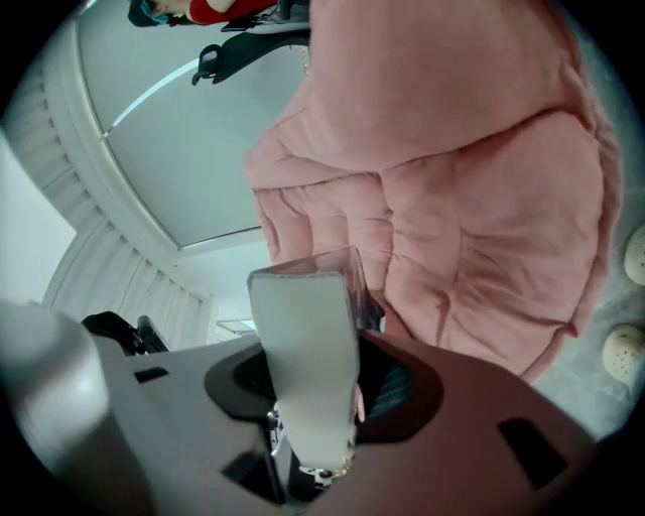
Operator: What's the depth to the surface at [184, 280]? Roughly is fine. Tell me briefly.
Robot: In this image, the depth of the surface at [184, 280] is roughly 133 cm.
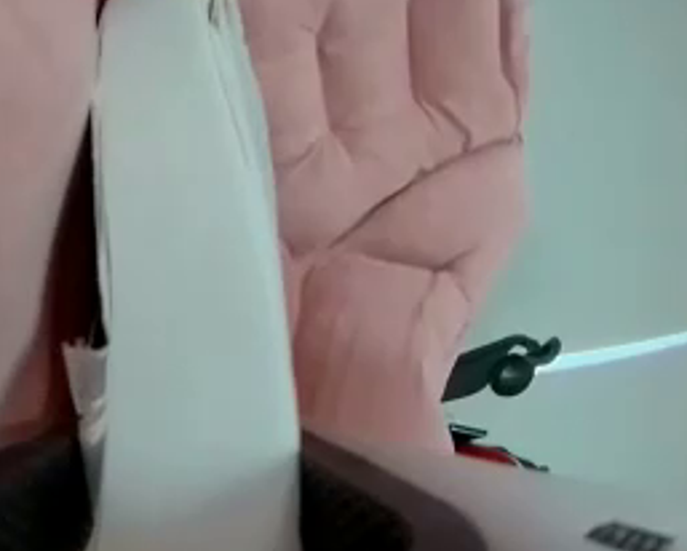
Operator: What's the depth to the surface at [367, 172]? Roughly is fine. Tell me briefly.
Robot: In this image, the depth of the surface at [367, 172] is roughly 45 cm.
